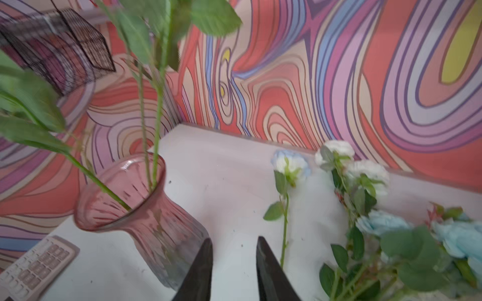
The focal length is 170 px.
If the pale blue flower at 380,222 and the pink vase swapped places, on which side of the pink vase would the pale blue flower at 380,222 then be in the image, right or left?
Left
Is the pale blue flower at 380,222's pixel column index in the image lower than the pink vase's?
No
